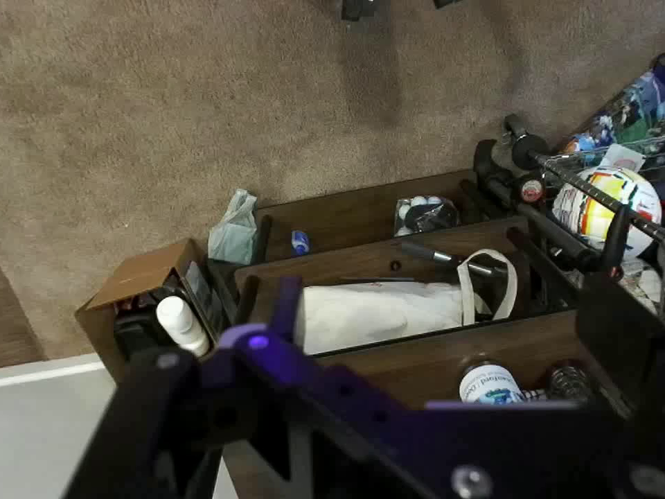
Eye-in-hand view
closest between the cardboard box at (141,277) and the cream bag at (380,311) - the cream bag
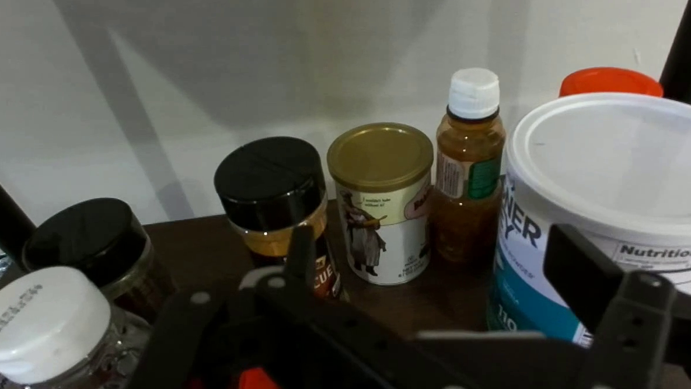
closest between the small round tin at (382,205) and the wall at (269,59) - the small round tin
